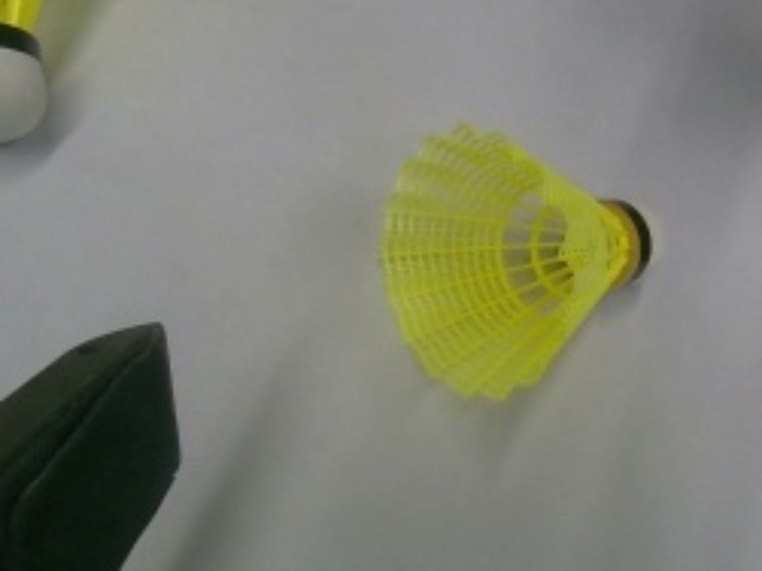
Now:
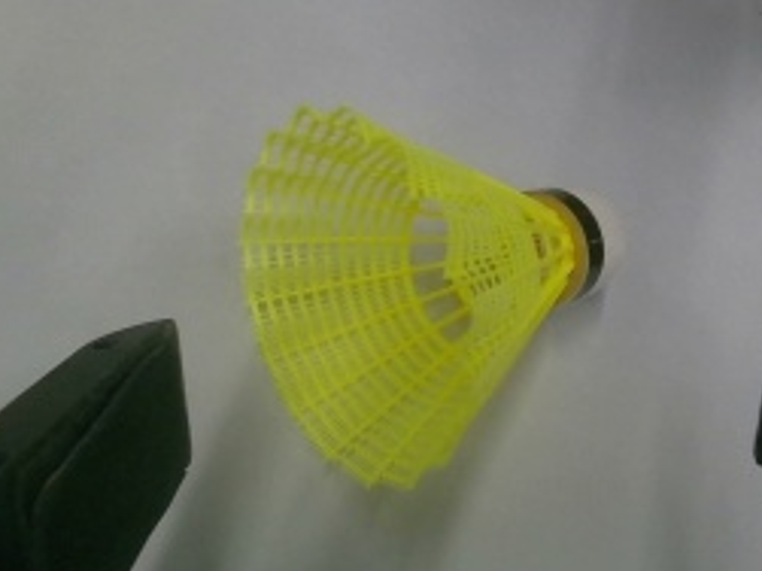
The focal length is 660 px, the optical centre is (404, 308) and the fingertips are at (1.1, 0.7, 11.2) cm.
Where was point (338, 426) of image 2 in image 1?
[440, 354]
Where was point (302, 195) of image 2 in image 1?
[437, 182]
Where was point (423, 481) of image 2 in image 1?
[511, 397]
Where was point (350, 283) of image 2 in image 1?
[457, 251]
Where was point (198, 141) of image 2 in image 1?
[349, 125]
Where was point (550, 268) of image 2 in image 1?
[612, 261]
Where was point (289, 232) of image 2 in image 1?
[422, 207]
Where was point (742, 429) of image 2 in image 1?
[754, 427]
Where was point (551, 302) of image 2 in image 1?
[607, 286]
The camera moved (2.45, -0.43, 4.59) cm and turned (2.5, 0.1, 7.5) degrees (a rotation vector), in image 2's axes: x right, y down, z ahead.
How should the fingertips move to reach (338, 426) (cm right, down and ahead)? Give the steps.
In image 1: (440, 354)
Lens distortion: small
With the camera's turn undone = (440, 354) rotated by (-2.5, -0.1, -7.5) degrees = (447, 378)
Disparity in x = 447 − 338 = 109 px
Pixels from centre = 447 − 404 = 43 px
Depth = (focal length × move right − pixels from centre × move ahead) ÷ disparity = (660 × 2.45 − 43 × 4.59) ÷ 109 = (1617 − 197.37) ÷ 109 = 1419.63 ÷ 109 = 13.0 cm
Right of the camera = (x − centre x) × depth ÷ focal length = (338 − 404) × 13.0 ÷ 660 = -1.3 cm
Down from the camera = (y − centre y) × depth ÷ focal length = (426 − 308) × 13.0 ÷ 660 = 2.3 cm
Offset = (right, down, depth) − fingertips = (-1.3, 2.3, 13.0) − (1.1, 0.7, 11.2) = (-2.4, 1.6, 1.8) cm
Would closing now pinch that exact spot? no
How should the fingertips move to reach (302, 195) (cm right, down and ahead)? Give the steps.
In image 1: (437, 182)
Lens distortion: small
With the camera's turn undone = (437, 182) rotated by (-2.5, -0.1, -7.5) degrees = (421, 208)
Disparity in x = 421 − 302 = 119 px
Pixels from centre = 421 − 404 = 17 px
Depth = (focal length × move right − pixels from centre × move ahead) ÷ disparity = (660 × 2.45 − 17 × 4.59) ÷ 119 = (1617 − 78.03) ÷ 119 = 1538.97 ÷ 119 = 12.9 cm
Right of the camera = (x − centre x) × depth ÷ focal length = (302 − 404) × 12.9 ÷ 660 = -2.0 cm
Down from the camera = (y − centre y) × depth ÷ focal length = (195 − 308) × 12.9 ÷ 660 = -2.2 cm
Offset = (right, down, depth) − fingertips = (-2.0, -2.2, 12.9) − (1.1, 0.7, 11.2) = (-3.1, -2.9, 1.7) cm
Would closing now pinch that exact spot? no
